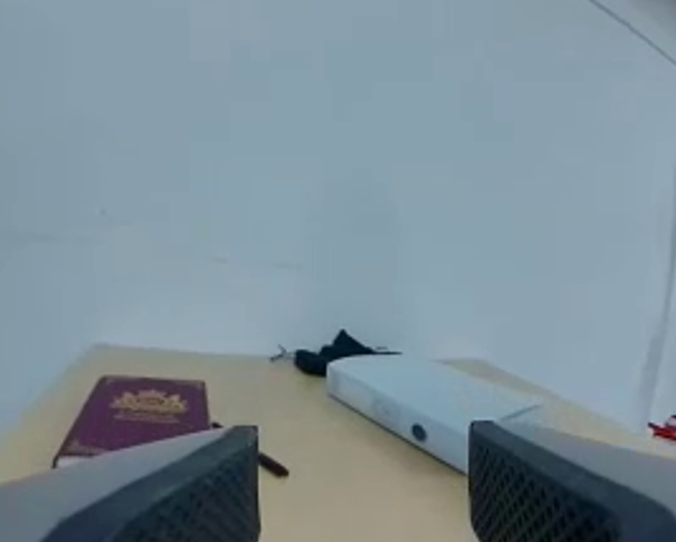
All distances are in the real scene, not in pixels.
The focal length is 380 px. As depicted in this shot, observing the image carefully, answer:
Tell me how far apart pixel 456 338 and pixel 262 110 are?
30.34 inches

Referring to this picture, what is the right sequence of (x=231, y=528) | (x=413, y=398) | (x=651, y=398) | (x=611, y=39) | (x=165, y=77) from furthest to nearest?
(x=651, y=398), (x=611, y=39), (x=165, y=77), (x=413, y=398), (x=231, y=528)

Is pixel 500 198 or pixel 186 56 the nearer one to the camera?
pixel 186 56

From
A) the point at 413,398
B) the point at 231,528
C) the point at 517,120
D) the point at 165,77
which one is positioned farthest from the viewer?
the point at 517,120

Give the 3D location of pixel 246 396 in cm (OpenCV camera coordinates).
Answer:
(-15.6, 21.6, 64.0)

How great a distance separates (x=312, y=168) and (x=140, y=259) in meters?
0.426

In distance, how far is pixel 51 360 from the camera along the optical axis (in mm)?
722

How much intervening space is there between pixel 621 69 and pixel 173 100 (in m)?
1.579

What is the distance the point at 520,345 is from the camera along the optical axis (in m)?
1.099

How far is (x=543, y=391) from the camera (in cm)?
82.7

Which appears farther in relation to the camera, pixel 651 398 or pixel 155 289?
pixel 651 398

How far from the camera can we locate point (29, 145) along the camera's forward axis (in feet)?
2.144

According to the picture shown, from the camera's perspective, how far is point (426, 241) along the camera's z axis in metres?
0.960

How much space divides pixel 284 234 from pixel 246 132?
0.240m

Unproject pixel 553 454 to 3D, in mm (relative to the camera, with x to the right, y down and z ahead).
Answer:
(45, 40, 71)

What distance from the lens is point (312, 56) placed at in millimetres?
813

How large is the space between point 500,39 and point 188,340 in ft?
3.876

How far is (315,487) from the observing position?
410mm

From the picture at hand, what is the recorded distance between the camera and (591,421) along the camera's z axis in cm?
63.2

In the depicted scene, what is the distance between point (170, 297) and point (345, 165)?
491 millimetres

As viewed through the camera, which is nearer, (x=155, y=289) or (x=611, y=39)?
(x=155, y=289)

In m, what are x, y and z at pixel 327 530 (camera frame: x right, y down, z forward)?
(-0.012, 0.253, 0.338)

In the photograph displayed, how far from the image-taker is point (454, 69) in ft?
3.051
